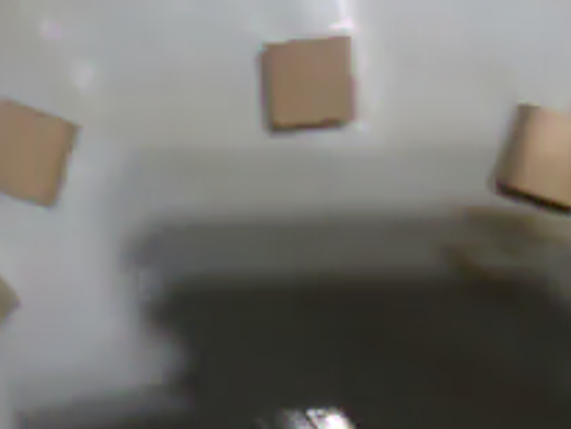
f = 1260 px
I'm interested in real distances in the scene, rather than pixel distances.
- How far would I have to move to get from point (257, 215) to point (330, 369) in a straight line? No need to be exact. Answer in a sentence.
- The distance separating point (257, 215) and point (330, 369) is roughly 4 cm.
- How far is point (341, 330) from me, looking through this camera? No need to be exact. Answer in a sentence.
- Point (341, 330) is at a depth of 29 cm.
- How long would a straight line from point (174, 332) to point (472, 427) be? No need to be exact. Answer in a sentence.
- A straight line from point (174, 332) to point (472, 427) would be 7 cm long.
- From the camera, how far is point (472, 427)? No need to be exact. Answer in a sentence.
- The z-distance from the camera to point (472, 427) is 29 cm.
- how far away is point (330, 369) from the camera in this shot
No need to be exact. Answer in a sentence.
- From where the picture was taken, point (330, 369) is about 29 cm away.
